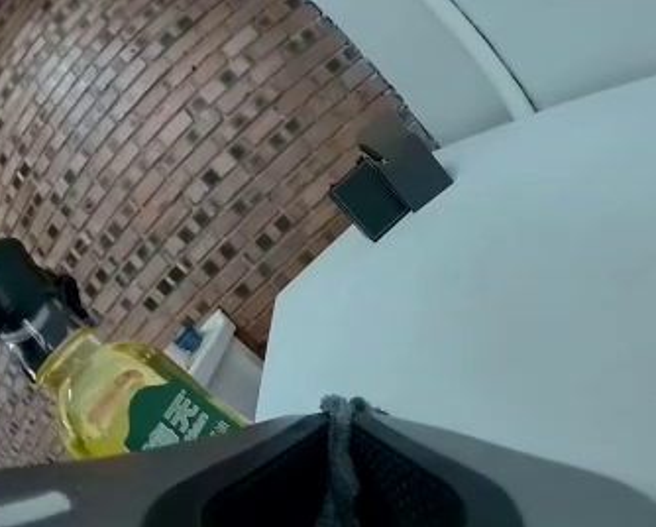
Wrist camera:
- how far the spot at (x=211, y=270) from the spot at (x=464, y=146)
Measure in inches. A rough figure will do.
- It's about 29 in.
- how far the spot at (x=566, y=201) from the spot at (x=295, y=390)
Measure in inches. A rough figure will do.
- It's about 12 in.
- how far the spot at (x=458, y=8) from the spot at (x=403, y=284)
Measure in inches. A rough figure will do.
- It's about 18 in.
